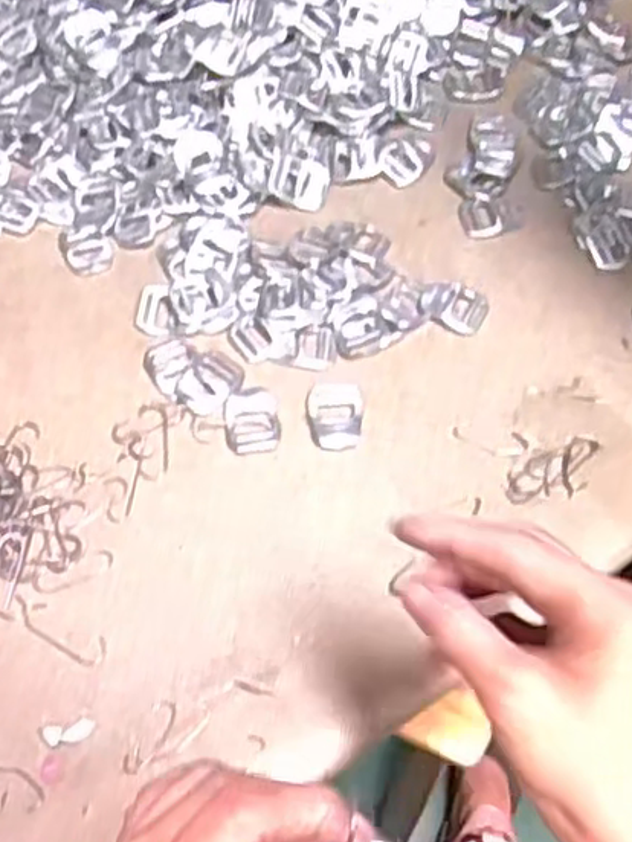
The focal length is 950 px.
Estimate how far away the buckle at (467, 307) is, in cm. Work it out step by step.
Endpoints: (475, 289), (454, 333)
Actual span ≈ 2.8 cm
Span in the image = √((475 − 454)² + (333 − 289)²) = 49 px
Distance = focal length × actual span ÷ span in the image = 950 × 2.8 ÷ 49 = 54.3 cm
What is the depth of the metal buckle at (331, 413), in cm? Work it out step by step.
Endpoints: (334, 383), (334, 451)
Actual span ≈ 3.8 cm
Span in the image = 451 − 383 = 68 px
Distance = focal length × actual span ÷ span in the image = 950 × 3.8 ÷ 68 = 53.1 cm
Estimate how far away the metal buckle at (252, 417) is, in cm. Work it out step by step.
Endpoints: (252, 387), (252, 454)
Actual span ≈ 3.7 cm
Span in the image = 454 − 387 = 67 px
Distance = focal length × actual span ÷ span in the image = 950 × 3.7 ÷ 67 = 52.5 cm
